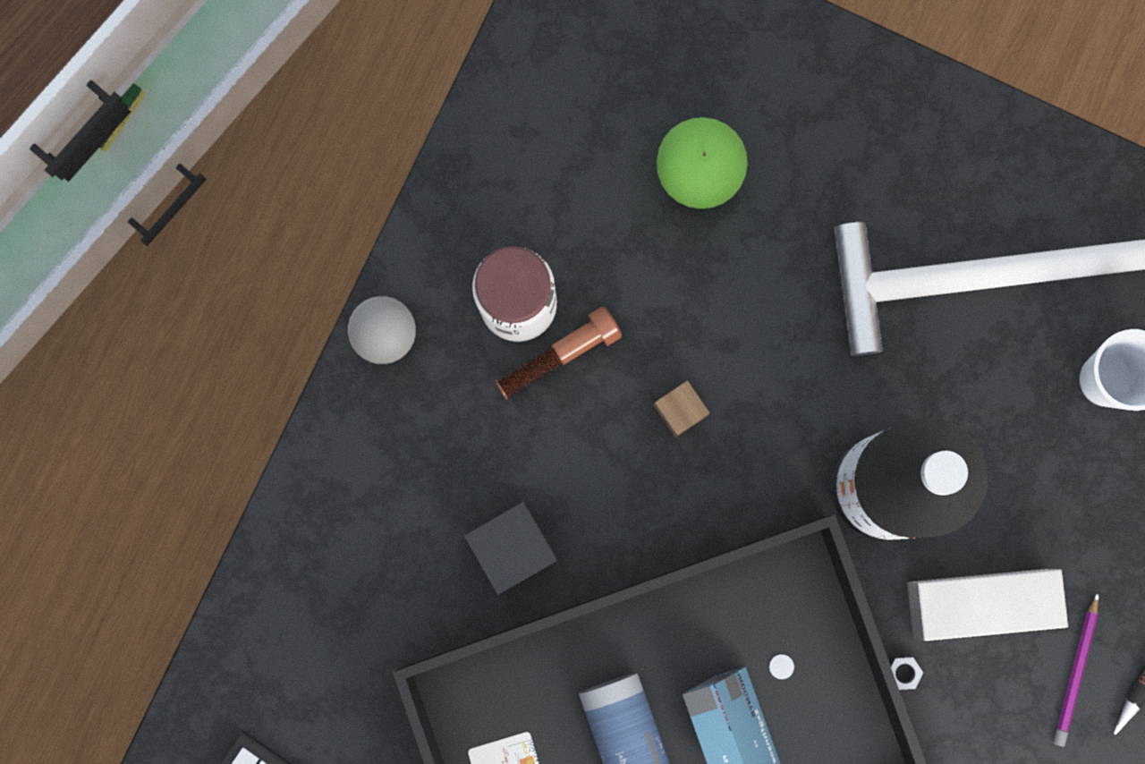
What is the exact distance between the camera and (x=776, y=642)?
67.91 inches

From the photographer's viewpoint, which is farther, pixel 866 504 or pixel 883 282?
pixel 883 282

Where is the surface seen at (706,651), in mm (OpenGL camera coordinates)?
(113, -227, -1725)

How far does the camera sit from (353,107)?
2.551 metres

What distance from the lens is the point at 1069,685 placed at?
5.631 feet

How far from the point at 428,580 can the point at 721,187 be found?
1.351 ft

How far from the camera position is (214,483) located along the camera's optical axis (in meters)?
2.512

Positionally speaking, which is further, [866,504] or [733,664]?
[733,664]

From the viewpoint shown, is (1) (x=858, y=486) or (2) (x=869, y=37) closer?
(1) (x=858, y=486)

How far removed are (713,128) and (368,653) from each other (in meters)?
0.527

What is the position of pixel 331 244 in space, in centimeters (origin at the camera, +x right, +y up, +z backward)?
(-29.8, 17.0, -253.6)

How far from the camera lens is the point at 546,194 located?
1762 mm

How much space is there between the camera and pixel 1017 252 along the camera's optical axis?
1.754m

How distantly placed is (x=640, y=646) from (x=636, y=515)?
11.0 cm

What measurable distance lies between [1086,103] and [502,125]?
105.0 centimetres

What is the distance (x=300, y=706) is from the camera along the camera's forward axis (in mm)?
1727

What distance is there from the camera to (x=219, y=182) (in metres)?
2.544
